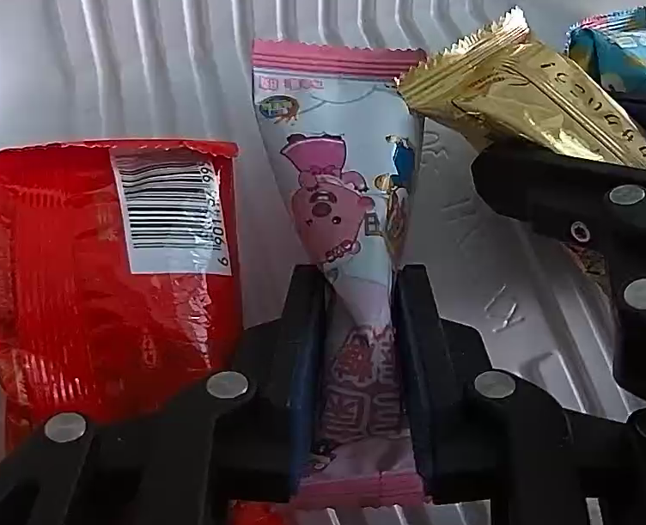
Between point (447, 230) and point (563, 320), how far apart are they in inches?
1.68

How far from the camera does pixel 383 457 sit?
3.94 inches

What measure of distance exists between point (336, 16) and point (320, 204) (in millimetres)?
86

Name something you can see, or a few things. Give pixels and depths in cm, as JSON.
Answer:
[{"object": "blue packet", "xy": [622, 44], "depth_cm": 12.8}, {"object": "red packet", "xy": [72, 249], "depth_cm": 9.0}, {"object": "white ribbed tray", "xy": [114, 27], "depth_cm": 13.7}, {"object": "gold packet", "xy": [535, 103], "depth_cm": 11.7}, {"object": "pink cartoon packet", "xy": [337, 155], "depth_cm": 10.9}]

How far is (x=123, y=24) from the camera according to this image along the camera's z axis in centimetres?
13.7

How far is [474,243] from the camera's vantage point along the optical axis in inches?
5.71

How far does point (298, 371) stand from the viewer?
8.5 cm

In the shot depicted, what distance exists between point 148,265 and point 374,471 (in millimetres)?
58

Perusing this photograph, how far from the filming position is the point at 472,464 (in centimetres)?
7.0

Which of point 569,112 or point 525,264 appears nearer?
point 569,112

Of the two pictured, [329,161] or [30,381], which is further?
[329,161]

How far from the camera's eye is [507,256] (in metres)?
0.145

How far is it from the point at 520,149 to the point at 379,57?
1.57 inches

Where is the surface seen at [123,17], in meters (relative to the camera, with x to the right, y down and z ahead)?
(-0.060, -0.069, 0.136)

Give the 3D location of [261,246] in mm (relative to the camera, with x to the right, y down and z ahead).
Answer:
(-16, -4, 137)

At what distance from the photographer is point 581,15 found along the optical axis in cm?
17.9

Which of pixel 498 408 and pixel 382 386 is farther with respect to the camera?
pixel 382 386

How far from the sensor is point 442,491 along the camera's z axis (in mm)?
70
